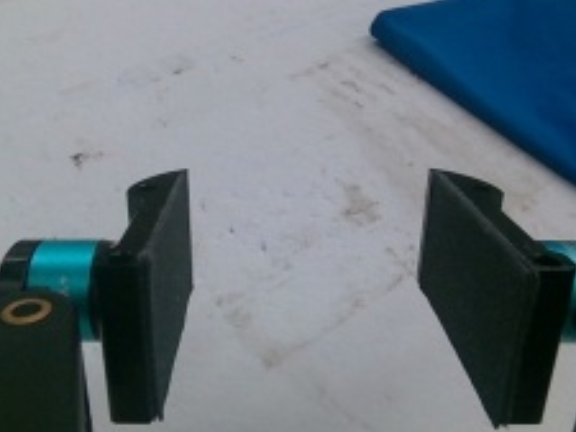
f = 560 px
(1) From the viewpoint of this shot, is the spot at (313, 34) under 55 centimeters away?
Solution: yes
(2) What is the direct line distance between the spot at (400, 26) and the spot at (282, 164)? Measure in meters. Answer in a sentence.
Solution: The direct distance between the spot at (400, 26) and the spot at (282, 164) works out to 0.119 meters.
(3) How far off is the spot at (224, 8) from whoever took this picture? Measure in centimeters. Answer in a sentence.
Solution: Seen from the camera, the spot at (224, 8) lies at a depth of 32.6 centimeters.
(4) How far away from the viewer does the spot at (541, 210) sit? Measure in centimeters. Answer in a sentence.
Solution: Seen from the camera, the spot at (541, 210) lies at a depth of 23.1 centimeters.
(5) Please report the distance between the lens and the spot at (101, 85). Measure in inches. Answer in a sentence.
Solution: From where the picture was taken, the spot at (101, 85) is about 10.4 inches away.
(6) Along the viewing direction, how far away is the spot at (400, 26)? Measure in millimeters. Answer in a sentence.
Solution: The distance from the camera to the spot at (400, 26) is 299 millimeters.
